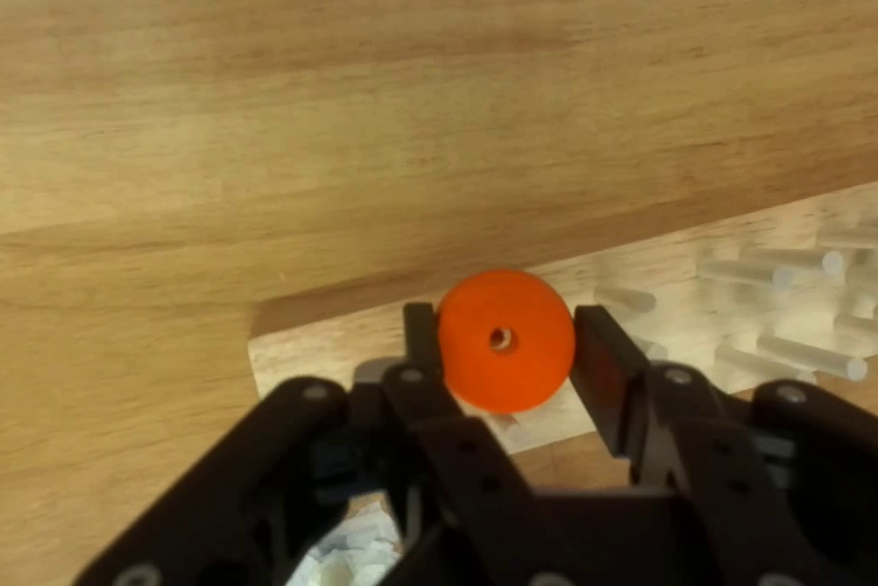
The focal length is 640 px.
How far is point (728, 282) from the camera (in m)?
0.19
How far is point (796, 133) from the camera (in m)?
0.21
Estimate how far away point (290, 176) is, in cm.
19.4
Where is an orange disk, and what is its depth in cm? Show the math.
Pixel: (507, 332)
Opposite edges: (496, 270), (518, 412)
Size in the image = sqrt((518 - 496)^2 + (412 - 270)^2) = 144 px
Real size: about 3.5 cm
Distance from the camera = focal length * real size / size in the image = 640 * 3.5 / 144 = 15.6 cm
